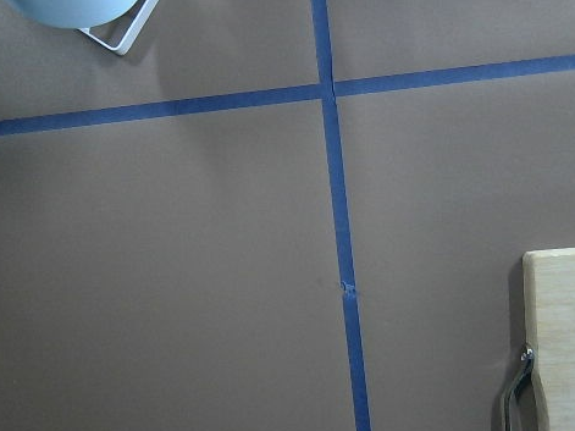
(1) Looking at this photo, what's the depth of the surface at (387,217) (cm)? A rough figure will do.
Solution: 38 centimeters
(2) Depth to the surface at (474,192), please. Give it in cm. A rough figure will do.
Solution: 38 centimeters
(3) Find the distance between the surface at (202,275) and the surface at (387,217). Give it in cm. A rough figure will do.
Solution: 13 centimeters
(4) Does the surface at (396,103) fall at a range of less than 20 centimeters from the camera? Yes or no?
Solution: no
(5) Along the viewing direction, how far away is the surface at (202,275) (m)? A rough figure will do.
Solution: 0.38 meters
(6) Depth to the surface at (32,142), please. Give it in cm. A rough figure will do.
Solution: 39 centimeters
